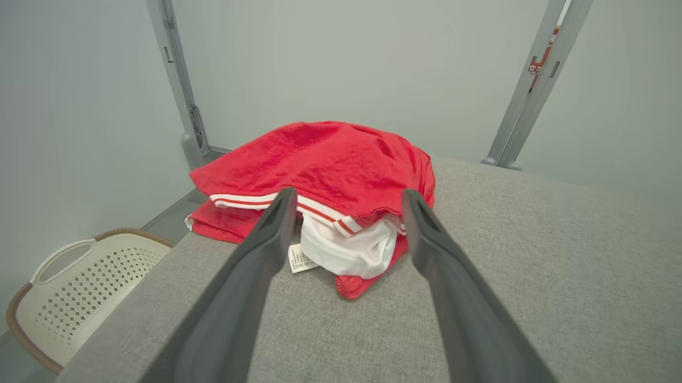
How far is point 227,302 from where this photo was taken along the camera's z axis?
6.3 cm

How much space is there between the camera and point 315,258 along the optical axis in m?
0.23

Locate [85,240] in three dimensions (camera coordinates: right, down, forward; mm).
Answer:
(-532, 120, 522)

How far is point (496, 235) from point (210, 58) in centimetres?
91.3

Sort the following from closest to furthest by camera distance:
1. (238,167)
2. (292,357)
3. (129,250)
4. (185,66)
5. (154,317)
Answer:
(292,357) → (154,317) → (238,167) → (129,250) → (185,66)

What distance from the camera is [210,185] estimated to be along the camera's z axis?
0.920 ft

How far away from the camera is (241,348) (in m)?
0.06

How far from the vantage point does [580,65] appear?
54.6cm

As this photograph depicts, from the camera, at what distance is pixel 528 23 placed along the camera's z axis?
0.54 meters

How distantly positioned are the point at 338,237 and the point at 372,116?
59.2cm

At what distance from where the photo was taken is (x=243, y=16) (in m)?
0.72

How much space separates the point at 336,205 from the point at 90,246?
24.12 inches

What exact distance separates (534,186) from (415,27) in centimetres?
45.4

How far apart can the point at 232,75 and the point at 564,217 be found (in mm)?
896

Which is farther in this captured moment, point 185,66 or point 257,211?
point 185,66

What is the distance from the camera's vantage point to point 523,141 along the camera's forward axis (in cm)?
66.8

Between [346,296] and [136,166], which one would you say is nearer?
[346,296]

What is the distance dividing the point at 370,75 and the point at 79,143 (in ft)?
2.16

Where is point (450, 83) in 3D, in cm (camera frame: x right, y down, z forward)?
(27.7, -25.2, 65.2)

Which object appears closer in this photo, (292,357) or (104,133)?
(292,357)

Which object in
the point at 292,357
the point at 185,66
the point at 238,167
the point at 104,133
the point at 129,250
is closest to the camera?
the point at 292,357

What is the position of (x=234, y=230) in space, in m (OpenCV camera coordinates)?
(-0.118, 0.052, 0.289)

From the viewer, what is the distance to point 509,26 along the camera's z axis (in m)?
0.55
